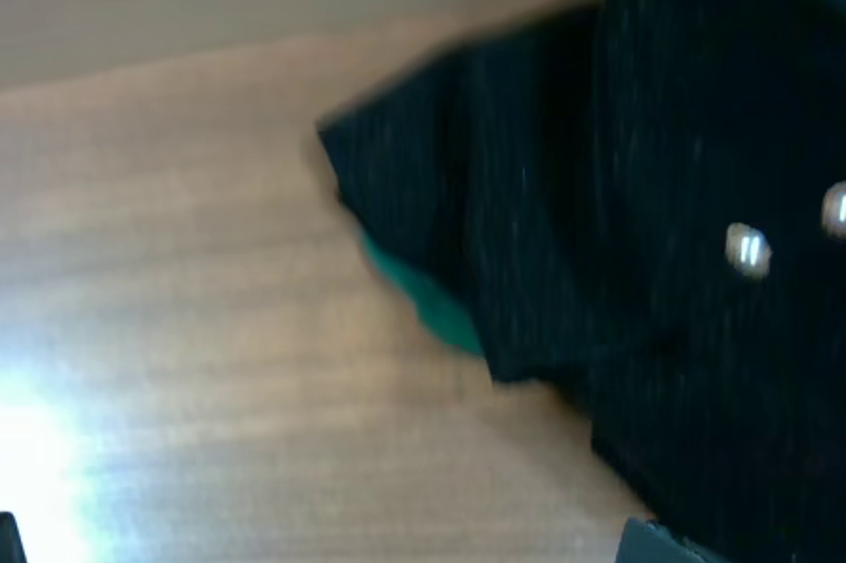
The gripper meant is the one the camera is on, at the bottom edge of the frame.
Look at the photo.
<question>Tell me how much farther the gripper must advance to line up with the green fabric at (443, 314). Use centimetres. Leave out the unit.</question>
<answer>33.5</answer>
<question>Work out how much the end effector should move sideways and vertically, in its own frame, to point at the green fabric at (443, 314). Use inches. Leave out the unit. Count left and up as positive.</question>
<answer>-3.0, -4.3</answer>
